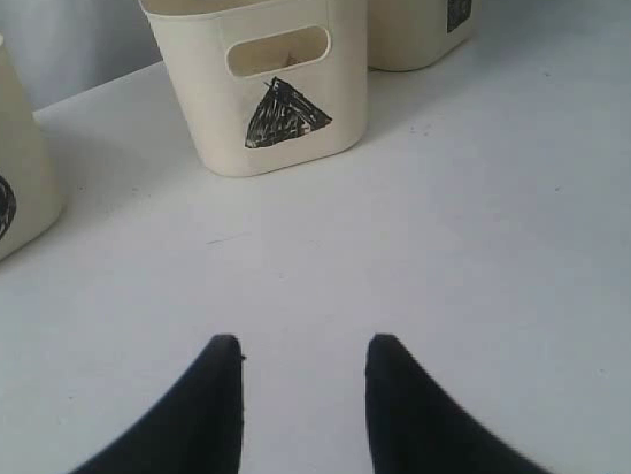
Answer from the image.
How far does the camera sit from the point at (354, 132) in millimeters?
Judging by eye, the point at (354, 132) is 499 mm from the camera.
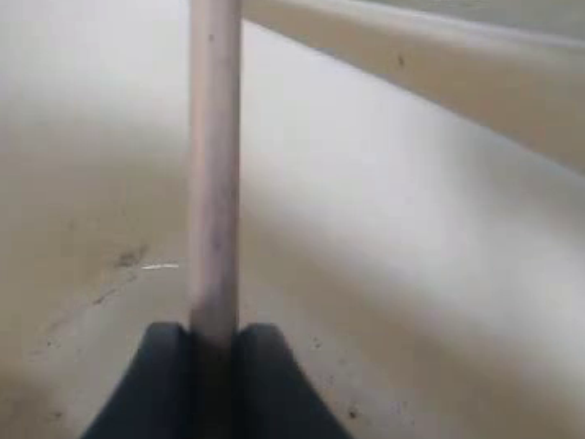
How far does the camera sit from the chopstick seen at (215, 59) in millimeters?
Judging by eye, the chopstick seen at (215, 59) is 101 mm from the camera.
